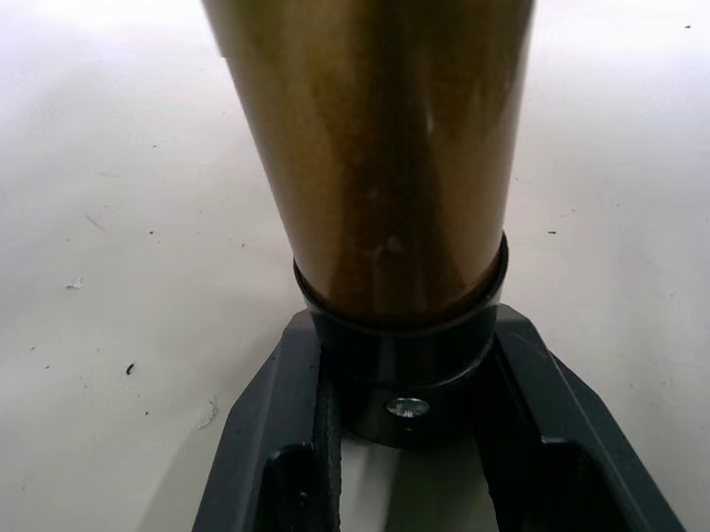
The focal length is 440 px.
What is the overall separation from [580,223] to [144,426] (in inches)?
4.81

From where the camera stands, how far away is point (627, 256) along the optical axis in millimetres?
114

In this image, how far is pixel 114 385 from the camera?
99 millimetres

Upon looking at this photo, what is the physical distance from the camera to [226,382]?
9.6 centimetres

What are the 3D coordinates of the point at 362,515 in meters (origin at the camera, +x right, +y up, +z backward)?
(0.001, -0.046, -0.079)

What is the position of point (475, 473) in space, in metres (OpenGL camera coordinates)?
(0.023, -0.040, -0.082)

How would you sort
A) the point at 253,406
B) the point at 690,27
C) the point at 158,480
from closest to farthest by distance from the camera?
the point at 253,406 < the point at 158,480 < the point at 690,27

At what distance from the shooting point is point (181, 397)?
0.095 m

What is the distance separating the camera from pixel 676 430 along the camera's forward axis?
84 mm

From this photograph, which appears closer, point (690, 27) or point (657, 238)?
point (657, 238)

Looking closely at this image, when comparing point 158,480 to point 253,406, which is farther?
point 158,480

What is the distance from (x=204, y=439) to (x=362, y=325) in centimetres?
5.1

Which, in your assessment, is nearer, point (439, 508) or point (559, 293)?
point (439, 508)

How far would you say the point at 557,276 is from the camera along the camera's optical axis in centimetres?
11.1

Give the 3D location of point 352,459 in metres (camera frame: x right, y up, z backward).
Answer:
(-0.001, -0.038, -0.084)

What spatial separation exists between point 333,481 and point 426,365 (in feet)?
0.071

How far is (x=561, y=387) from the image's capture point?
0.205ft

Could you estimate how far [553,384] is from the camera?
0.206 ft

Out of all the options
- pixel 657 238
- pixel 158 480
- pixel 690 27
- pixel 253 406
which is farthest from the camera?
pixel 690 27

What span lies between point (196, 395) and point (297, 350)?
3.9 cm

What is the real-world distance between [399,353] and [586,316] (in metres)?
0.063

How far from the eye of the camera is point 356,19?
0.129ft
